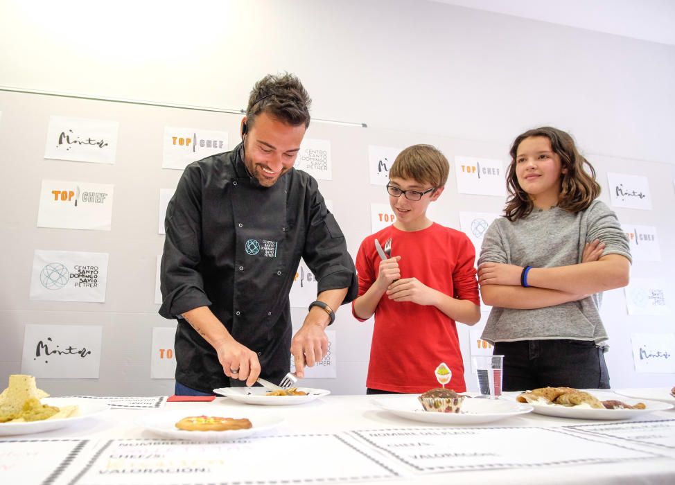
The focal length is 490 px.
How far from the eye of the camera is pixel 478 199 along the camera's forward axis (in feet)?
9.31

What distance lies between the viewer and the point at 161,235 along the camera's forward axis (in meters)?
2.27

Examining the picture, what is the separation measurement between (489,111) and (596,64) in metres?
0.96

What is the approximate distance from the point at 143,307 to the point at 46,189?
0.68 metres

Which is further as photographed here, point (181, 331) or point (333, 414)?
point (181, 331)

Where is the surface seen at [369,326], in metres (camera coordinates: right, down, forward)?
(0.16, 0.43, 2.49)

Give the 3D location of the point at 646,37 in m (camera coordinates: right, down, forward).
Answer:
(2.22, -1.47, 3.49)

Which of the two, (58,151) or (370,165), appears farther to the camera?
(370,165)

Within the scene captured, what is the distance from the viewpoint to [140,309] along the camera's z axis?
2197mm

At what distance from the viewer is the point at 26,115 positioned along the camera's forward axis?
7.32 feet

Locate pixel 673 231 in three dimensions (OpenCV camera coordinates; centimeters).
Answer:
(218, -7, 316)

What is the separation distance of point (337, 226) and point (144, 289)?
106 centimetres

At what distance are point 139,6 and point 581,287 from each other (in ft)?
8.17

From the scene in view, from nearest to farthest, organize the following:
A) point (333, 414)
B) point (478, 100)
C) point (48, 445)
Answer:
1. point (48, 445)
2. point (333, 414)
3. point (478, 100)

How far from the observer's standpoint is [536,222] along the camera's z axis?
1.67 m

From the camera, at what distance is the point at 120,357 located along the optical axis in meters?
2.14

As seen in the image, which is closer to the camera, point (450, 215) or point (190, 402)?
point (190, 402)

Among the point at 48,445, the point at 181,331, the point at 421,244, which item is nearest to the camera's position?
the point at 48,445

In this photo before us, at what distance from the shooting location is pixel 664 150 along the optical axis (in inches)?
132

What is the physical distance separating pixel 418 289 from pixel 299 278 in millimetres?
991

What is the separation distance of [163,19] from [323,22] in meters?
0.88

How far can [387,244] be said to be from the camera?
1.71 m

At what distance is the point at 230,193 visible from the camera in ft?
5.03
